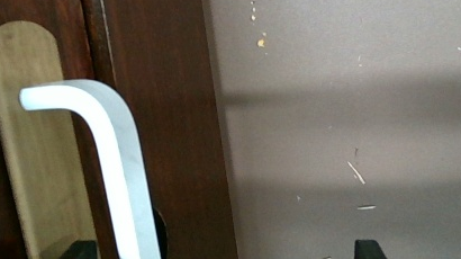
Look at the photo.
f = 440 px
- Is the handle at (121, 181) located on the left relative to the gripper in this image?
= Yep
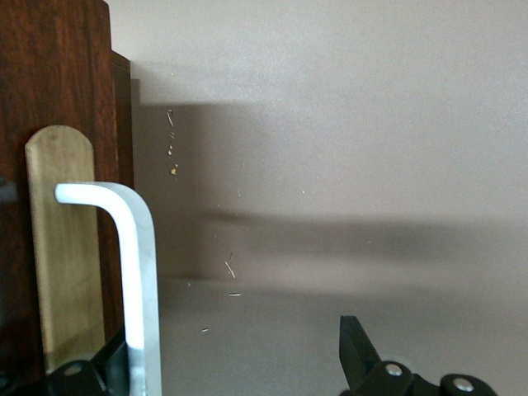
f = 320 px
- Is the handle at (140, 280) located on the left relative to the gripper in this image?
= Yep
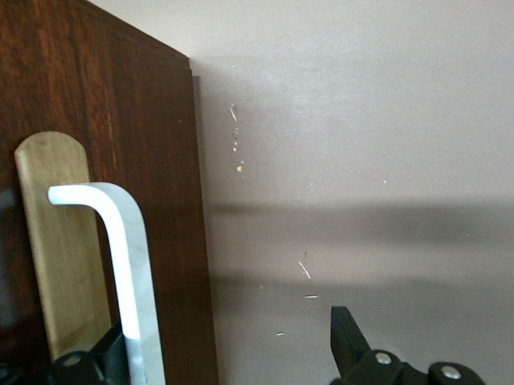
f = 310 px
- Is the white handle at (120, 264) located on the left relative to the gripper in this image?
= Yep
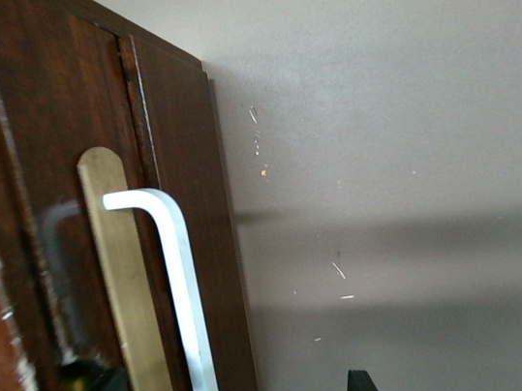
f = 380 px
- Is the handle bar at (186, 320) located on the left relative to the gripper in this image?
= Yep
